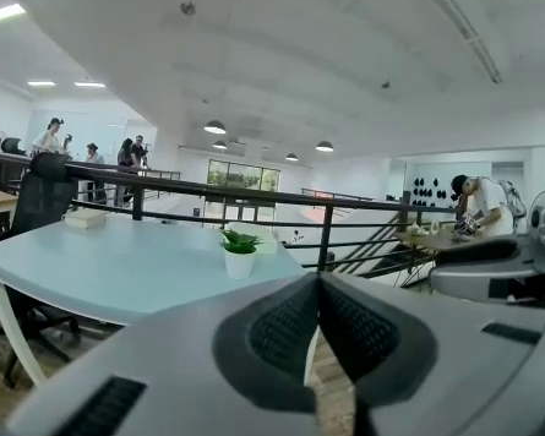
As the crow flies, the surface at (232, 161) to the surface at (325, 11) is 20.0 feet.
Seen from the camera, the surface at (273, 180) lies at a depth of 25.2 feet.
Looking through the camera, the surface at (403, 75) is about 7.5 feet away.
